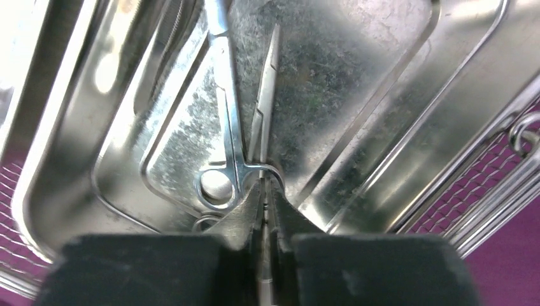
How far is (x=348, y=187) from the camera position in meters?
0.166

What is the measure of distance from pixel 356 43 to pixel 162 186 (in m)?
0.136

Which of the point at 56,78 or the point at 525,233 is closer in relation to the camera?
the point at 56,78

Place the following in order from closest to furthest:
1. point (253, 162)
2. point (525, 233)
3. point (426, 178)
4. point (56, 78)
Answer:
point (56, 78), point (426, 178), point (253, 162), point (525, 233)

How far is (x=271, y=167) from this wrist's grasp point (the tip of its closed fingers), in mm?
14

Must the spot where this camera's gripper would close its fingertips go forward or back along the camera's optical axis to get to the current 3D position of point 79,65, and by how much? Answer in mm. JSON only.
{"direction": "back", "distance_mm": 45}

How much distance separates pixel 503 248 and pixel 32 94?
0.280m

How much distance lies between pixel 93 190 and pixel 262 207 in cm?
12.2

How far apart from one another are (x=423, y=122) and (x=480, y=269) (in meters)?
0.126

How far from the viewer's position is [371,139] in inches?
6.14

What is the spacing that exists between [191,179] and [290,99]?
7.6 centimetres

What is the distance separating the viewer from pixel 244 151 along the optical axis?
0.513 ft

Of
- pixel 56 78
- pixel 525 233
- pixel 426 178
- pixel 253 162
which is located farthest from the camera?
pixel 525 233

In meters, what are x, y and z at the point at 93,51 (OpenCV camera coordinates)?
(-0.068, -0.040, 0.106)

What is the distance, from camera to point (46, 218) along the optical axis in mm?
134

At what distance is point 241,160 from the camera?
157 mm

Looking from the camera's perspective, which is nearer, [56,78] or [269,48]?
[56,78]

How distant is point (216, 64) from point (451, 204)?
0.125 m

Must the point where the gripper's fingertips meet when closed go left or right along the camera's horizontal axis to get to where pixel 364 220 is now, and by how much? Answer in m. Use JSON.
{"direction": "right", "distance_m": 0.059}

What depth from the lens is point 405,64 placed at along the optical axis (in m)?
0.141

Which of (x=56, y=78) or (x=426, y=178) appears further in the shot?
(x=426, y=178)

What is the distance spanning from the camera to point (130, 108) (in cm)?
15.1

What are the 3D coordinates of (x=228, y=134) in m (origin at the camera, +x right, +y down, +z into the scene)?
(-0.022, -0.011, 0.153)

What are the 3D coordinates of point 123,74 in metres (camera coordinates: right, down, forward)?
(-0.076, -0.041, 0.143)

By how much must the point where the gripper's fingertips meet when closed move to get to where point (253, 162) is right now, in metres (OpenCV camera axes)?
(-0.007, -0.012, 0.009)

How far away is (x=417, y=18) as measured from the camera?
134 millimetres

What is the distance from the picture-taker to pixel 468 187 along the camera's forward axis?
0.110 m
